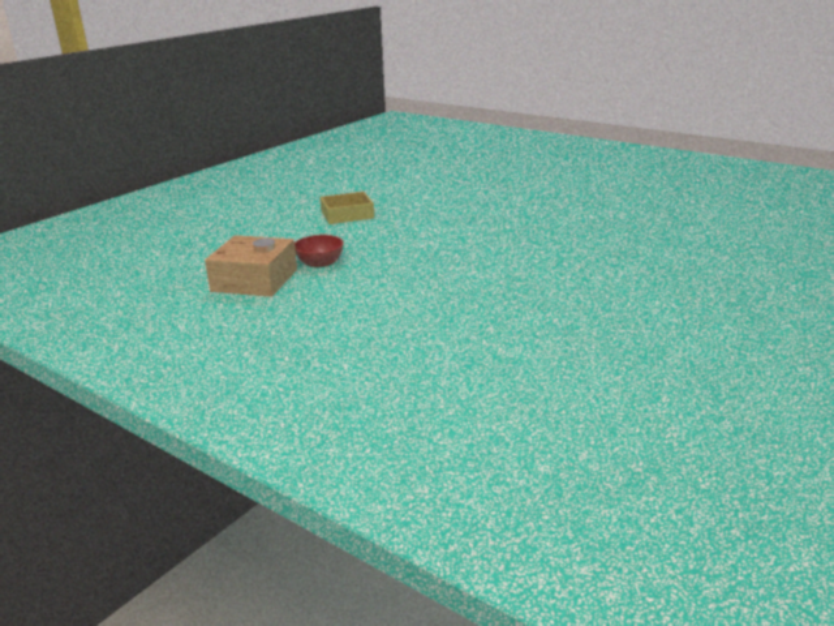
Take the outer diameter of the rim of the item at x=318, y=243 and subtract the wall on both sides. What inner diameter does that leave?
about 6.6cm
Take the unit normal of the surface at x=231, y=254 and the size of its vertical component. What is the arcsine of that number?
about 88°
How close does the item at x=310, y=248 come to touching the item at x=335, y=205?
about 11.2cm
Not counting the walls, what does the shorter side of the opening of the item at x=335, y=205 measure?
about 6.0cm
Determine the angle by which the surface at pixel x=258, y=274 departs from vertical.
about 0°
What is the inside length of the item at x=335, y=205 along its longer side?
about 6.9cm
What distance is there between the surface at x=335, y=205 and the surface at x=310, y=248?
about 19.2cm
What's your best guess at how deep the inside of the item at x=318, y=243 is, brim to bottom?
about 2.5cm
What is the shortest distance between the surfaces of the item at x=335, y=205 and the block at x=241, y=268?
about 17.6cm
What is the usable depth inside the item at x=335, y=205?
about 2.2cm
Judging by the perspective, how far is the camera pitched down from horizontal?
about 27°
